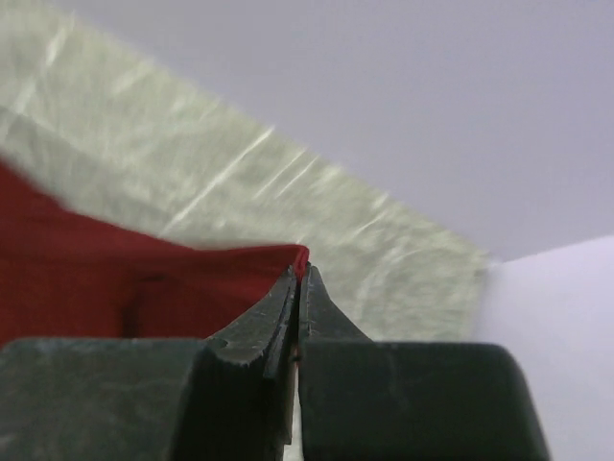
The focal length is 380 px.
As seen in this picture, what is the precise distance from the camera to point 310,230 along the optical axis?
0.435 m

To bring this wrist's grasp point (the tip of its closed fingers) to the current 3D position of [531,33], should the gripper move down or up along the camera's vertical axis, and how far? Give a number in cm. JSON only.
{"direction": "up", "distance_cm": 15.3}

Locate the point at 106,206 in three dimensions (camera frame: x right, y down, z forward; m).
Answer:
(-0.205, -0.022, 0.370)

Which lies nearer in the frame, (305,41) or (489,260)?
(305,41)

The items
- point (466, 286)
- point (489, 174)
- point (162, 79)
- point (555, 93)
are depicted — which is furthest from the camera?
point (466, 286)

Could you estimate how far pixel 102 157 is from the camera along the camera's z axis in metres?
0.381

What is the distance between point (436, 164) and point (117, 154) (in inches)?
13.24

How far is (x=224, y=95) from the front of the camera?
17.40 inches

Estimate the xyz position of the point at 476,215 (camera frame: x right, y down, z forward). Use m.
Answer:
(0.198, -0.016, 0.460)

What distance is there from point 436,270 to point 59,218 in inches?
16.52

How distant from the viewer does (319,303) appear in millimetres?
104

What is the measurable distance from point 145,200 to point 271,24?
0.687ft

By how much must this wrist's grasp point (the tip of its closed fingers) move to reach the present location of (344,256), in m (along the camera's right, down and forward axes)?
(0.041, 0.015, 0.292)

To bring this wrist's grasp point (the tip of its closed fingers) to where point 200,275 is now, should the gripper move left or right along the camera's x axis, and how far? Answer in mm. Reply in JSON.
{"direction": "left", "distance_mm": 101}

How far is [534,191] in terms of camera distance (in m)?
0.388

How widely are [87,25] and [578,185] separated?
54.0 centimetres

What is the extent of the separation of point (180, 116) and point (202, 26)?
9.9 cm

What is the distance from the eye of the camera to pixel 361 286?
43.8 cm

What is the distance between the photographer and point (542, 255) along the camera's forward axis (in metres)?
0.466

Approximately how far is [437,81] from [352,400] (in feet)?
1.102

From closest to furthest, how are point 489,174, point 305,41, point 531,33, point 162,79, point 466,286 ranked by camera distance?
point 531,33 < point 305,41 < point 489,174 < point 162,79 < point 466,286

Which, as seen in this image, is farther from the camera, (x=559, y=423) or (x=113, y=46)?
(x=113, y=46)

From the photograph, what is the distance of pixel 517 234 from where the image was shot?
461mm

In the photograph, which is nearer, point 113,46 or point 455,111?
point 455,111

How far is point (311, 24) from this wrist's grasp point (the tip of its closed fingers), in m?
0.255

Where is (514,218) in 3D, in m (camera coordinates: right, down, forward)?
(0.234, -0.012, 0.438)

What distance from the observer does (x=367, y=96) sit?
364 mm
